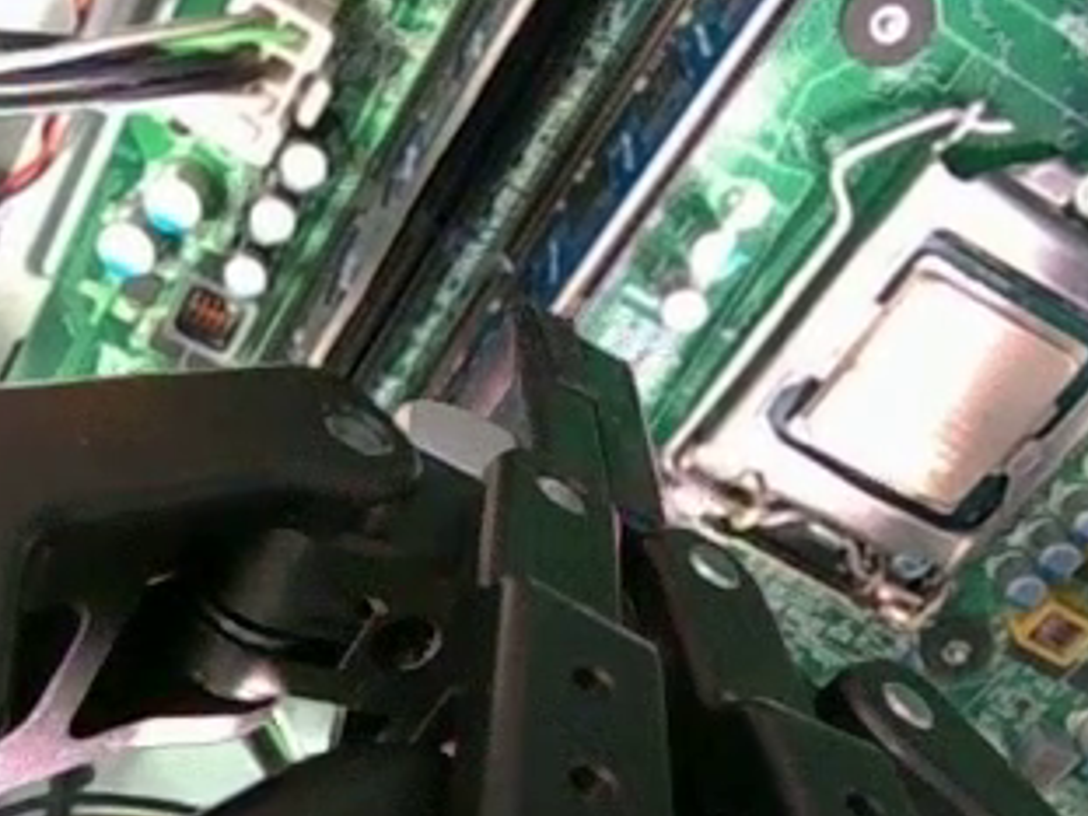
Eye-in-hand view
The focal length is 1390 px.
Query: Estimate the square chip socket at (x=911, y=397)'s real width, not how big it looks in the image. Answer in a sentence.
Result: The square chip socket at (x=911, y=397) is roughly 0.065m across.
